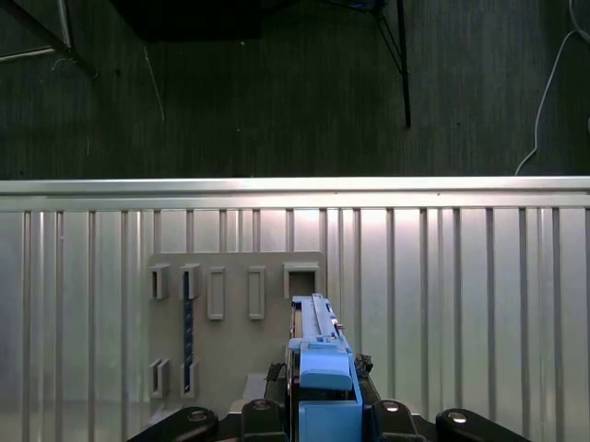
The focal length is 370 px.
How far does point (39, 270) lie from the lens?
0.431m

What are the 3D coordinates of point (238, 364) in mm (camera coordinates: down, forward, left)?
(160, 418, 65)

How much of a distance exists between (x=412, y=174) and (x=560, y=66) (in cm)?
64.7

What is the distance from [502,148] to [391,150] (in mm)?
387

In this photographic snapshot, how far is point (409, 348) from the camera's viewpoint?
429mm

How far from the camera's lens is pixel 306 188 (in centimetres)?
43.3

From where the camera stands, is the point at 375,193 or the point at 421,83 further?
the point at 421,83

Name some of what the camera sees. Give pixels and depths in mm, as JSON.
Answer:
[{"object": "grey holder plate", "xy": [236, 318], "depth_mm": 417}, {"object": "disk", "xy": [318, 354], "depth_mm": 131}]

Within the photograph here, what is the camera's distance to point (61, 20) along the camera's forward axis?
1143 millimetres

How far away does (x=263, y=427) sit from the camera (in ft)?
0.313

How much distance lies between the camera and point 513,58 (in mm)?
1256

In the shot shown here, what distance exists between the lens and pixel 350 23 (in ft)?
4.121

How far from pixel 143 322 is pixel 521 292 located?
17.72 inches

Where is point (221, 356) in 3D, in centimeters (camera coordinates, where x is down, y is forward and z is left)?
(15.1, 41.7, 8.4)

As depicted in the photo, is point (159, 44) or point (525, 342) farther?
point (159, 44)

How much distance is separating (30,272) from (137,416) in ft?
0.704

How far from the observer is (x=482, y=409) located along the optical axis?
426 millimetres

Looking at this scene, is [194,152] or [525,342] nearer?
[525,342]
